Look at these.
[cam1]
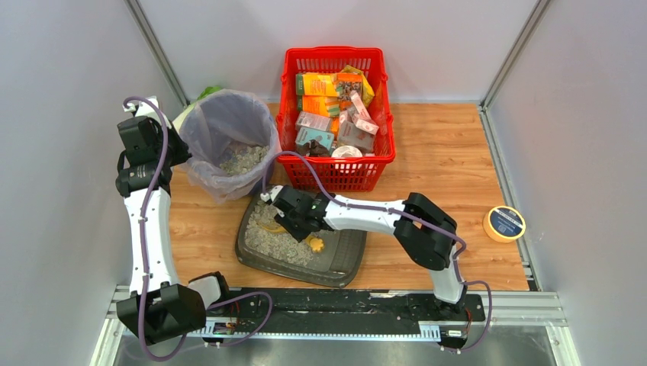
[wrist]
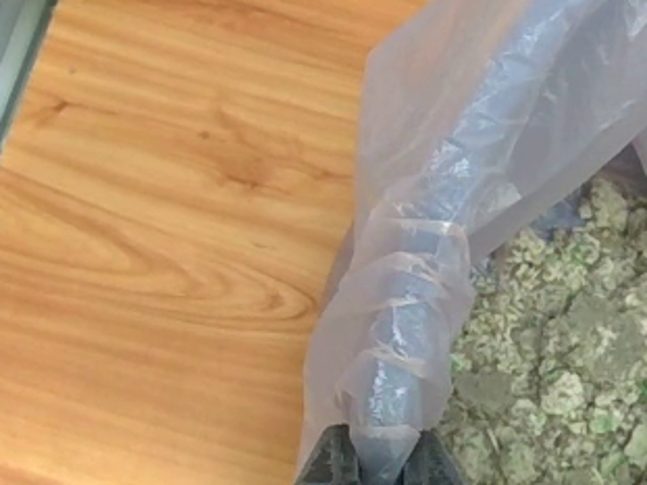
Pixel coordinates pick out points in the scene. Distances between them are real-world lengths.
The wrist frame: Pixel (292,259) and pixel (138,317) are 7.6 centimetres apart.
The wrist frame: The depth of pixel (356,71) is 46.4 centimetres.
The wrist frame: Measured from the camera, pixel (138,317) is 42.2 centimetres away.
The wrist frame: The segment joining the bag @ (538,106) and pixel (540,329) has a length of 25.6 centimetres.
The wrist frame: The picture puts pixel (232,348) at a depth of 42.2 centimetres.
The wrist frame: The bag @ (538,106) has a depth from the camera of 14.0 centimetres.
